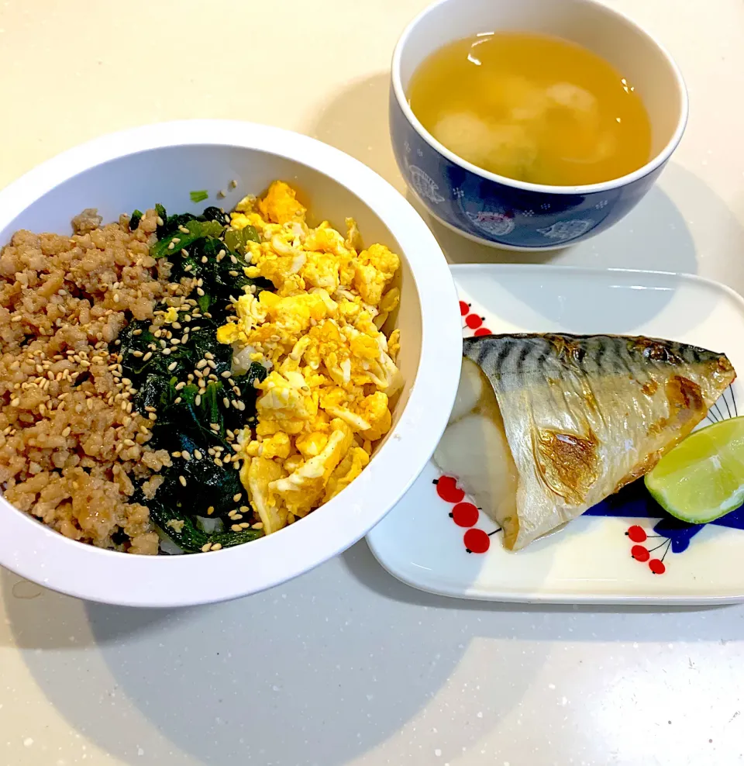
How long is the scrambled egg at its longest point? 4.3 inches.
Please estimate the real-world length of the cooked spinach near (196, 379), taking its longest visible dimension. 4.5 inches.
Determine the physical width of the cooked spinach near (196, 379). 1.9 inches.
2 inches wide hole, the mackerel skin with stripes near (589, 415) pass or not No.
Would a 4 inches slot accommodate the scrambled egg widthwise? Yes.
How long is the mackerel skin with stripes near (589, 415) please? 4.5 inches.
